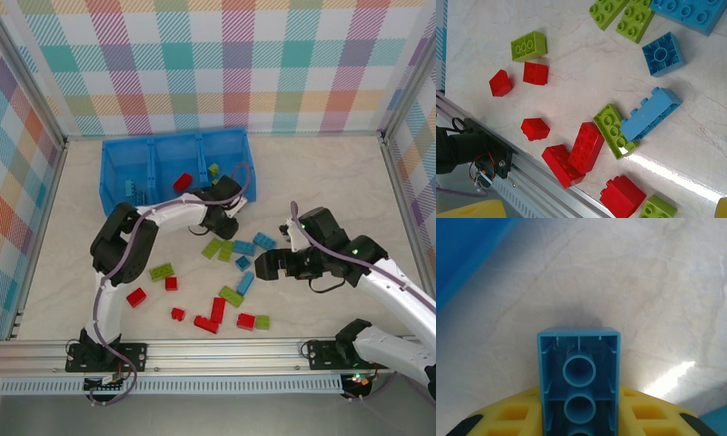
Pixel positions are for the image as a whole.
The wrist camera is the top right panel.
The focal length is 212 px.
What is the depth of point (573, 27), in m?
0.298
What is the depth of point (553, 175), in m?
0.351
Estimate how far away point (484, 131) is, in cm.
45.6
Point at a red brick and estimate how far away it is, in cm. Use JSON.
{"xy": [622, 197], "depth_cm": 23.8}
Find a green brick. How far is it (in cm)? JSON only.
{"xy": [657, 215], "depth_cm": 22.8}
